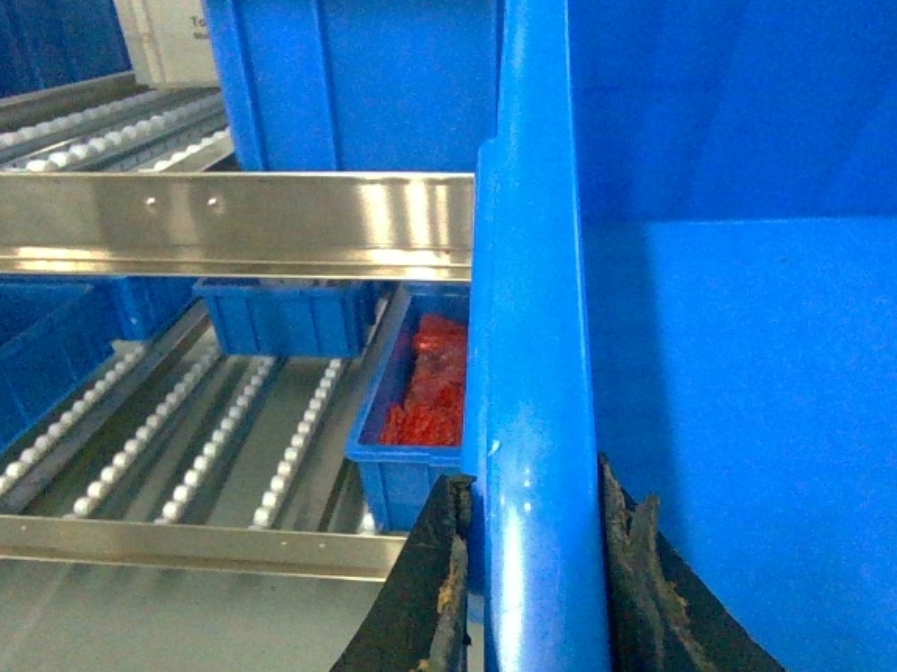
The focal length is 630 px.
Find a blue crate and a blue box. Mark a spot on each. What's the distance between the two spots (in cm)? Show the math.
Blue crate: at (354, 70), depth: about 49.9 cm
Blue box: at (264, 317), depth: about 129.2 cm
Offset across the image: about 36.9 cm
Depth offset = 129.2 - 49.9 = 79.3 cm
Straight-line distance = sqrt(offset across the image^2 + depth offset^2) = sqrt(36.9^2 + 79.3^2) = 87.5 cm
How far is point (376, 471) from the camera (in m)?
0.832
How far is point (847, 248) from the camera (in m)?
0.295
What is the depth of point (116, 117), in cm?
99.5
